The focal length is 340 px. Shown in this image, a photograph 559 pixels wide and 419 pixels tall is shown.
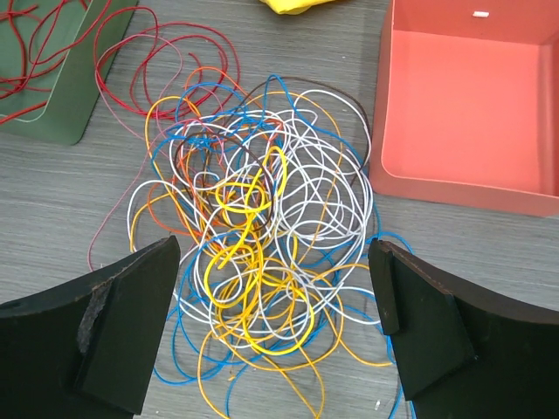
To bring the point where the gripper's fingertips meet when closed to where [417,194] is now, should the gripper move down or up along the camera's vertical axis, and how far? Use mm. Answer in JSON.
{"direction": "up", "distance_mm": 32}

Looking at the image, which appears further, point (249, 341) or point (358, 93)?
point (358, 93)

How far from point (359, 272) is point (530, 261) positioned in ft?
0.525

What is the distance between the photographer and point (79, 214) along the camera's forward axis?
0.342 meters

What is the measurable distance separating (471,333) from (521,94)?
376 mm

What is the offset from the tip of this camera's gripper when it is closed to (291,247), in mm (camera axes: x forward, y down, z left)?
(174, 18, -13)

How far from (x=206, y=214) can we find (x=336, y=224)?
12.5 centimetres

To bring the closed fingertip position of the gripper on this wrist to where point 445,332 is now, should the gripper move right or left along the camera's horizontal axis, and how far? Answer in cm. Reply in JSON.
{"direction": "right", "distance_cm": 4.5}

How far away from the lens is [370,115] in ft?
1.163

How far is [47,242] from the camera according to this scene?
336mm

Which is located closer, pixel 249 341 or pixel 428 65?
pixel 249 341

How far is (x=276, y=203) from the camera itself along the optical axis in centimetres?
26.7

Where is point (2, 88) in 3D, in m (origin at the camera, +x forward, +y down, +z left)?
(0.374, -0.133, 0.307)

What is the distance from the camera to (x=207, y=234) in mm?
320

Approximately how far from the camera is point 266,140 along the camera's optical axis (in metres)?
0.334

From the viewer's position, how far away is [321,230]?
12.89 inches

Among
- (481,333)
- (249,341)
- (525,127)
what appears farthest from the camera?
(525,127)

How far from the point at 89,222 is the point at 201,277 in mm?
129

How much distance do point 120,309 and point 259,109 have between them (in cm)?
29.6

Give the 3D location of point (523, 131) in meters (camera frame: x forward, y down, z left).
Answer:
(0.343, -0.079, -0.246)

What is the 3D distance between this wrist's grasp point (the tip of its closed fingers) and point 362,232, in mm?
182

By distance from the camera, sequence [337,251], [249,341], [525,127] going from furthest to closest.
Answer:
1. [525,127]
2. [337,251]
3. [249,341]

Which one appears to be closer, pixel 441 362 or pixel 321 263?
pixel 441 362

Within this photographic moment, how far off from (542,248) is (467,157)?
109 mm

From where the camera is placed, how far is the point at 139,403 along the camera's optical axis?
0.110 metres

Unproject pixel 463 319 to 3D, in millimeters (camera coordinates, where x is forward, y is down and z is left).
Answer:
(79, 26, -42)

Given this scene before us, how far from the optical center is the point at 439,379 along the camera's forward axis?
3.51 inches
